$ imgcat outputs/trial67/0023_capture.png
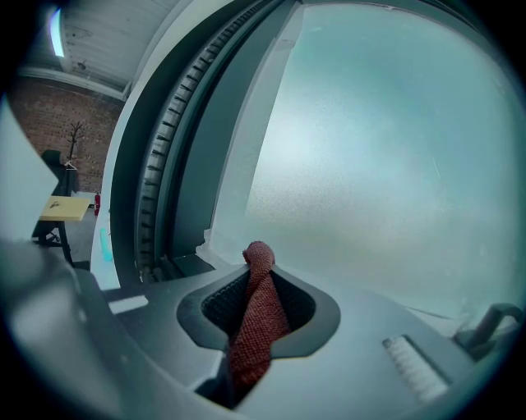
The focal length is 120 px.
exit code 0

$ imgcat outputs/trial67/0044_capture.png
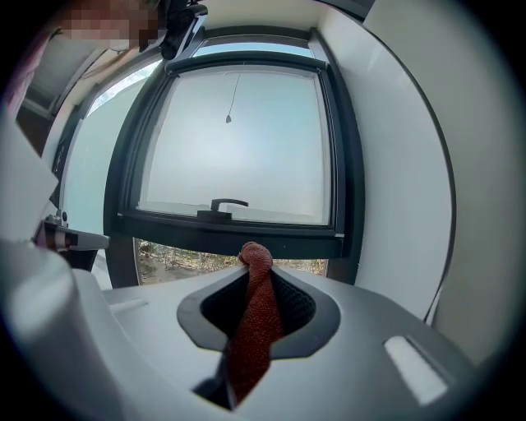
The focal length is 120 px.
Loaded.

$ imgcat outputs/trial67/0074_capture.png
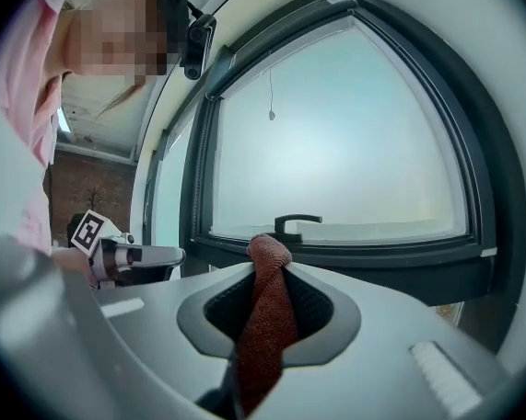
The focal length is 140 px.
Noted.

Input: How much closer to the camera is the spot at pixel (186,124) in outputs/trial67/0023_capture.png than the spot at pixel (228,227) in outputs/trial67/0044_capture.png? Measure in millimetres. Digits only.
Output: 250
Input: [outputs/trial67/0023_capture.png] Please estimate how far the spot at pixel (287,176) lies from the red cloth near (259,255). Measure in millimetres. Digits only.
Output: 76
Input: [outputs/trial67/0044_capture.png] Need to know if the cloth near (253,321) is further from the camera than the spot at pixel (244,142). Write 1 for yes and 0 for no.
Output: 0
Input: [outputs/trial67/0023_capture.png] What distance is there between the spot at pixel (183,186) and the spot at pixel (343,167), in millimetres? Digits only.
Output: 151
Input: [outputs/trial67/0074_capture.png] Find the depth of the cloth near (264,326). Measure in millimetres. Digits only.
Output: 85
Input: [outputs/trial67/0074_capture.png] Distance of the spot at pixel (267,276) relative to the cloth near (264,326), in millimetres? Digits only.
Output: 37
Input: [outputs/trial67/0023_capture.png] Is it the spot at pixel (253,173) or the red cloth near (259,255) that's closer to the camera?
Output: red cloth near (259,255)
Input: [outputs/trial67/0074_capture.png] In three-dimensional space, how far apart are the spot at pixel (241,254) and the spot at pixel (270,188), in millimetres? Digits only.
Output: 208
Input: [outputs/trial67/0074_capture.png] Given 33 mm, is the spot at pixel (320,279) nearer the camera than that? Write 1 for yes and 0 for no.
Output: 0
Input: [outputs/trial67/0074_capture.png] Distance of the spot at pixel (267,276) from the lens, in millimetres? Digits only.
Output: 91
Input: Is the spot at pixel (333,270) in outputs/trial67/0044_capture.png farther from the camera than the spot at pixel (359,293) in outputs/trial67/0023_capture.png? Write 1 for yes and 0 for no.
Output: 1
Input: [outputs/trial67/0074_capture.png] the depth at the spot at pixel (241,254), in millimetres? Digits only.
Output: 380
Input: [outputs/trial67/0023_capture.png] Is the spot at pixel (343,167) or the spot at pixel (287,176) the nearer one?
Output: spot at pixel (343,167)
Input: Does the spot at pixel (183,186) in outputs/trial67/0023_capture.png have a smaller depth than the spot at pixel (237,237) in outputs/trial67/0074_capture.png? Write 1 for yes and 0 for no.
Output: 1
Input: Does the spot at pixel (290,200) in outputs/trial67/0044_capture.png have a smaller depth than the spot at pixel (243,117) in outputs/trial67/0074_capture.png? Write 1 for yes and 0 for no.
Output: 1
